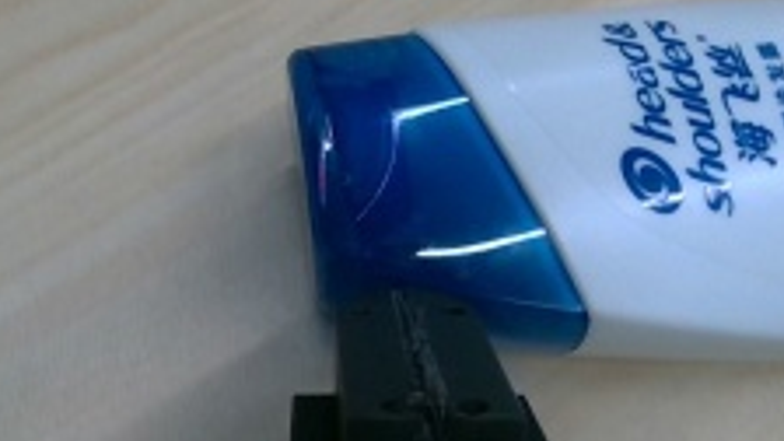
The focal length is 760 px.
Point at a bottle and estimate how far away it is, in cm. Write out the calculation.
Position in the image: (750, 180)
Edges: (680, 7), (707, 356)
Size in pixels = sqrt((707 - 680)**2 + (356 - 7)**2) = 350 px
Physical size ~ 5.6 cm
Depth = focal length * physical size / size in pixels = 760 * 5.6 / 350 = 12.2 cm
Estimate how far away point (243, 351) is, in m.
0.131
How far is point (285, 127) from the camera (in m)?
0.147
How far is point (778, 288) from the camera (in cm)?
11.5
